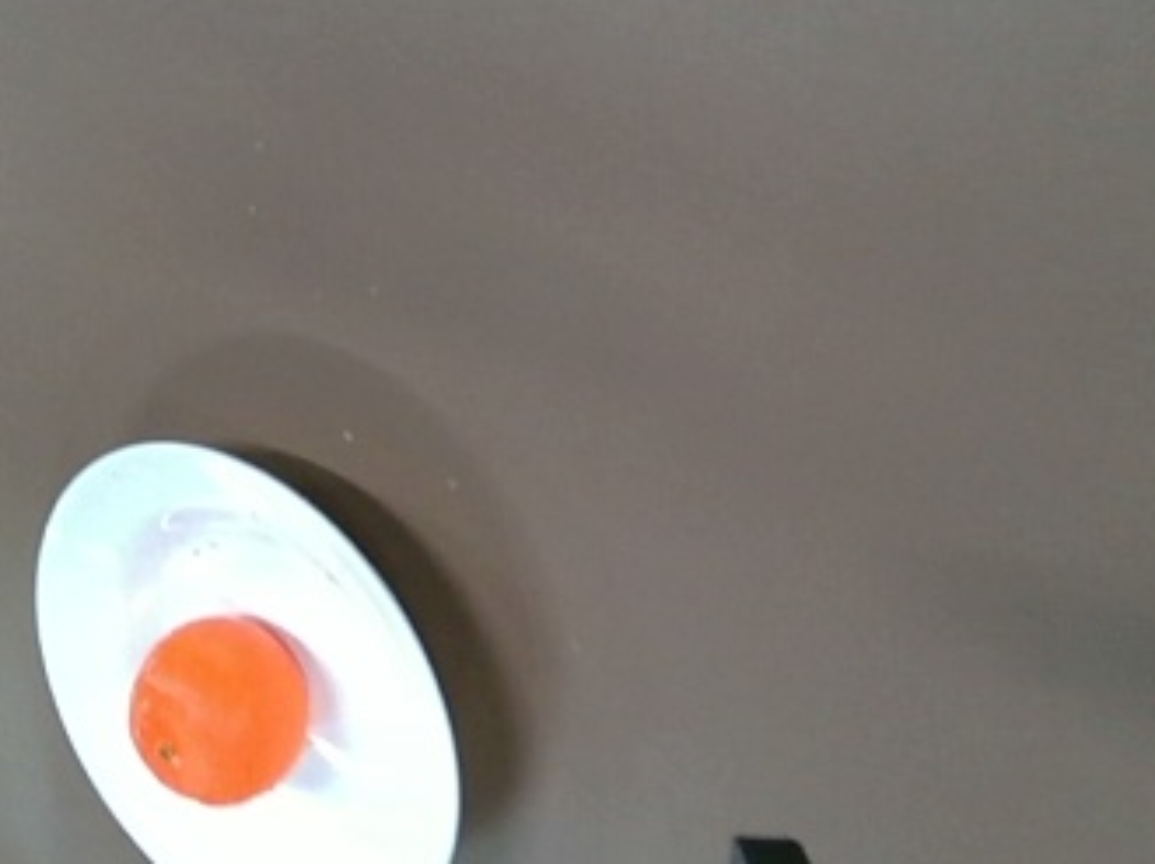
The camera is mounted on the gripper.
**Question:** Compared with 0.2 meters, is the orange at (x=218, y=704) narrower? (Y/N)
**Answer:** Y.

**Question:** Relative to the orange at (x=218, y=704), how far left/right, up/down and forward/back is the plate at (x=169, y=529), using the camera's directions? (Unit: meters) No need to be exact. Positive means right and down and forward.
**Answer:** -0.03, -0.06, +0.05

